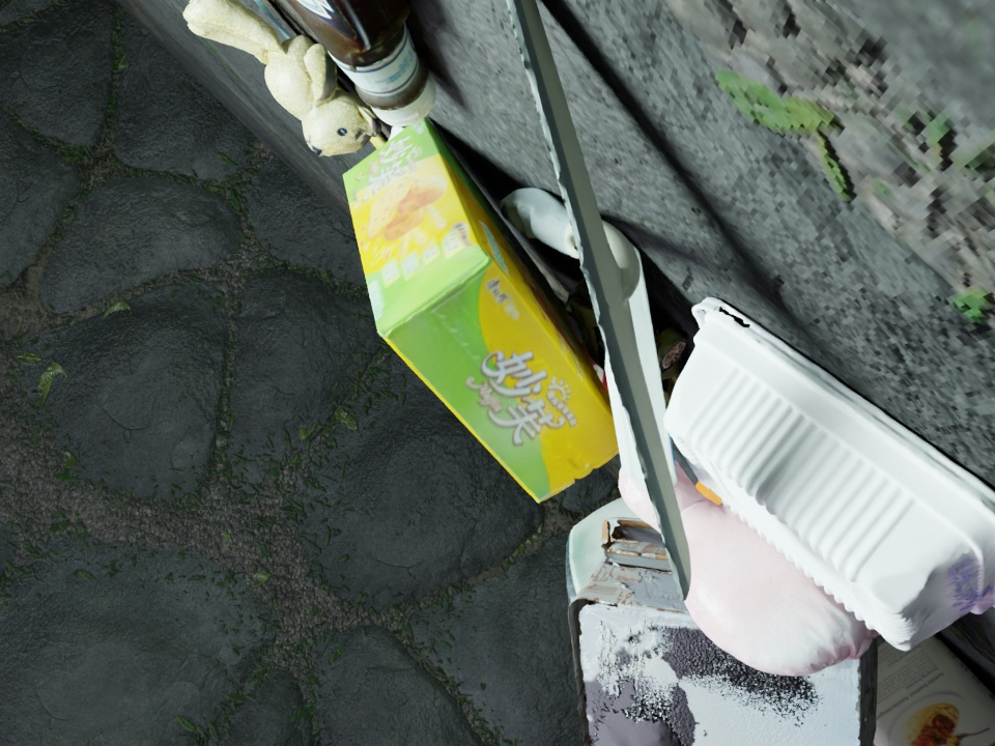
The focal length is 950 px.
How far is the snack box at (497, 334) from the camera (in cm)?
57.9
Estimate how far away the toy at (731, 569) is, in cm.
51.8
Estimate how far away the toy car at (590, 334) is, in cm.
59.2
